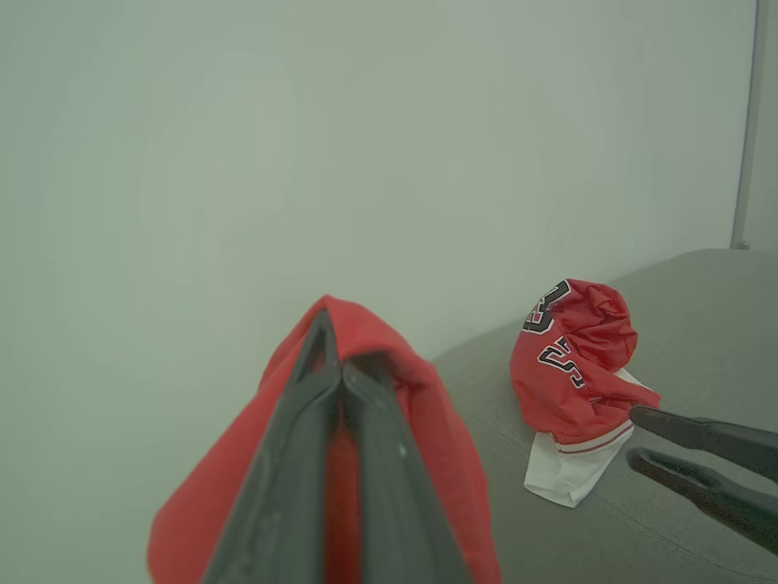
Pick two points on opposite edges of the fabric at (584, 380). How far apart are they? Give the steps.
Real span ≈ 24.8 cm
Edges: (571, 280), (597, 481)
Span in the image = √((597 − 571)² + (481 − 280)²) = 203 px
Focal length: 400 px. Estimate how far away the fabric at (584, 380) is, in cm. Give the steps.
Depth = focal length × real span / span in the image = 400 × 24.8 / 203 = 48.9 cm
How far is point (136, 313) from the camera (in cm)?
54.0
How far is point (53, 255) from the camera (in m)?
0.477
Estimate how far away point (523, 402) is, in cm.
49.3
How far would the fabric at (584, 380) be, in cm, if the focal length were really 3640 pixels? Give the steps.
Depth = focal length × real span / span in the image = 3640 × 24.8 / 203 = 444.7 cm
